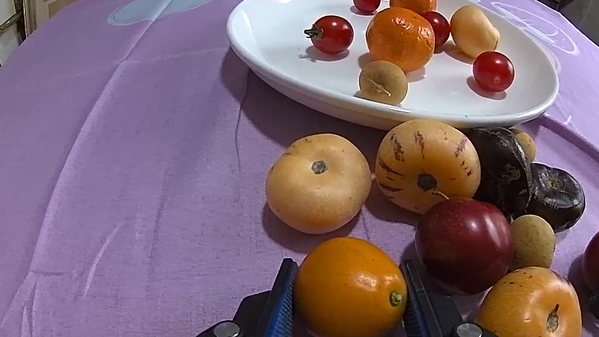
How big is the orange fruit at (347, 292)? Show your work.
Actual size ~ 3.6 cm
Edge pixels: (309, 253), (387, 332)
Size in the image = sqrt((387 - 309)**2 + (332 - 253)**2) = 111 px
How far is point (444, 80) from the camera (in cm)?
23.1
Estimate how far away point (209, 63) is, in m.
0.239
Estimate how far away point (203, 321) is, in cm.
11.6
